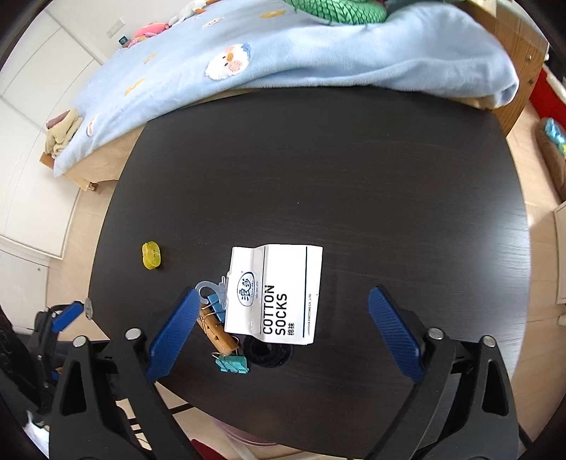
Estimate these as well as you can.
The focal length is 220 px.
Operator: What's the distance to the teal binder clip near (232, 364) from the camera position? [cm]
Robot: 14.9
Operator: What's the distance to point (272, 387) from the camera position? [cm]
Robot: 14.6
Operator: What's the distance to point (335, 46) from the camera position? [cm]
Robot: 18.9
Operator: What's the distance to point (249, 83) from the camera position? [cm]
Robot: 25.3
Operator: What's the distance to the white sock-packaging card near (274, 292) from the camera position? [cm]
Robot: 13.4
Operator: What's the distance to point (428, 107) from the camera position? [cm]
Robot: 17.8
